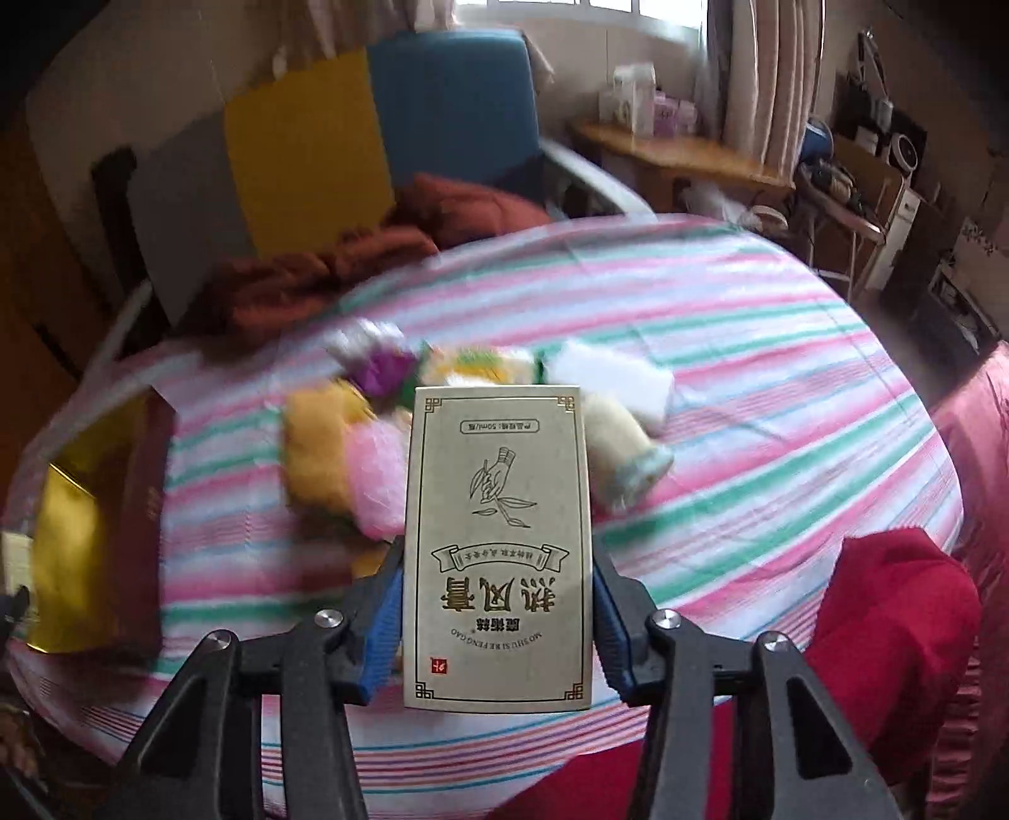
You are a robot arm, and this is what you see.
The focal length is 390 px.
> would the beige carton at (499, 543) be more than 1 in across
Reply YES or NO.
YES
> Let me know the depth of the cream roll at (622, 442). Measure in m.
around 0.224 m
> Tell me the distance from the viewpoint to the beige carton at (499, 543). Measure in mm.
around 97 mm
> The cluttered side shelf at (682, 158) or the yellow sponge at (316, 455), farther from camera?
the cluttered side shelf
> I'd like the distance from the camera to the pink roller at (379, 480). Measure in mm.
around 216 mm
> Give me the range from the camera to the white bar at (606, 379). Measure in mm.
around 297 mm
